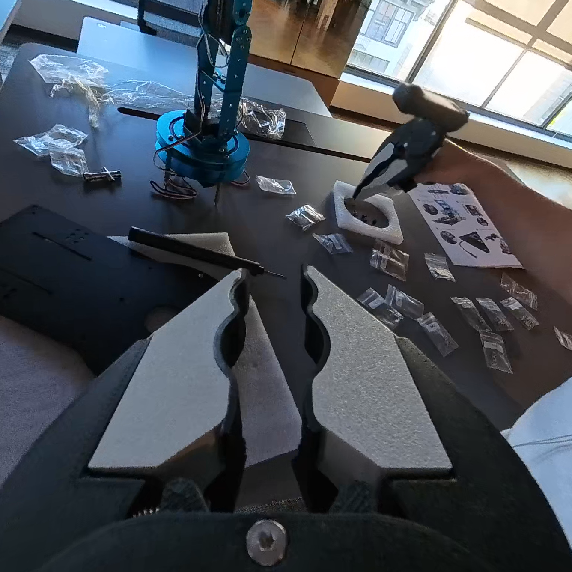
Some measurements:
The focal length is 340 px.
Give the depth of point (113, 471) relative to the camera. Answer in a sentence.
The z-distance from the camera to point (113, 471) is 6.1 centimetres.

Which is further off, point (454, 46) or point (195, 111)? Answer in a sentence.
Of point (454, 46) and point (195, 111), the one farther from the camera is point (454, 46).

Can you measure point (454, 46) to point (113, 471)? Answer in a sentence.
From point (454, 46) to point (113, 471) it is 494.1 centimetres.

